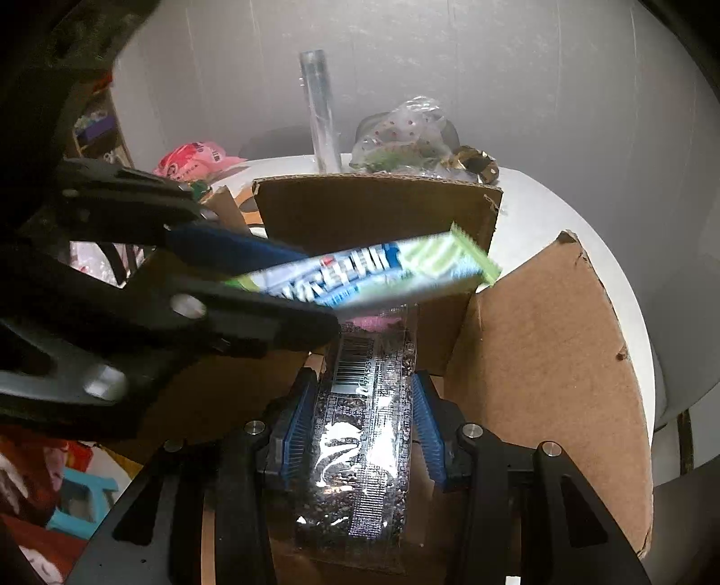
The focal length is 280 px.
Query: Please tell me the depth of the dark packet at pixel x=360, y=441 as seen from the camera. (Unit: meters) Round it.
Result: Roughly 0.10 meters
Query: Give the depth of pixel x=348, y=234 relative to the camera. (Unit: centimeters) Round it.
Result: Roughly 15 centimeters
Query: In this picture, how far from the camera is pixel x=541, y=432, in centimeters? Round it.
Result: Roughly 8 centimeters
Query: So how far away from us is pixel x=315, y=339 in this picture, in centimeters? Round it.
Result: Roughly 9 centimeters
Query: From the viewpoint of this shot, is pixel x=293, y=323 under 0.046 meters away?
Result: Nope
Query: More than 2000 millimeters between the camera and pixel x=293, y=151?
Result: Nope
